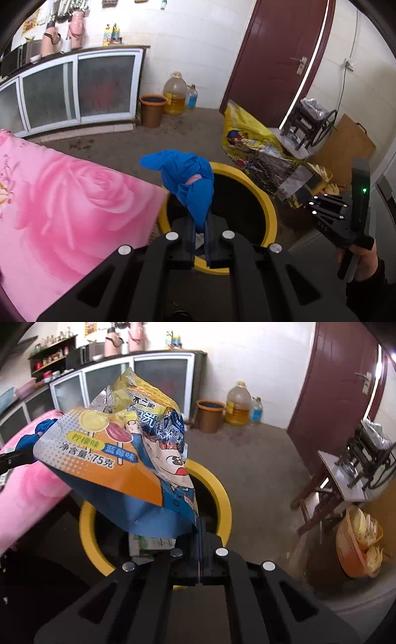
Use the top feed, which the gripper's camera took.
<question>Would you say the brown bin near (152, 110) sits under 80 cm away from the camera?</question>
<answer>no</answer>
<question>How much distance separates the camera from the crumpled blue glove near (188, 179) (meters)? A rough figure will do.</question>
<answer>It's 0.13 m away.</answer>
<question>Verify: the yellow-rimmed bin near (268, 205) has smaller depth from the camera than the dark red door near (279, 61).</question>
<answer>yes</answer>
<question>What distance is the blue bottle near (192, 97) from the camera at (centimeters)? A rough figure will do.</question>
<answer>Estimated at 168 cm.</answer>
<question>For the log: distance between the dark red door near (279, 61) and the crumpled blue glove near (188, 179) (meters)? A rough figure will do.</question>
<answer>I'd say 1.57 m.</answer>
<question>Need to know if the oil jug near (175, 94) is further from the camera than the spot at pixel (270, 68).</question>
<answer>yes</answer>
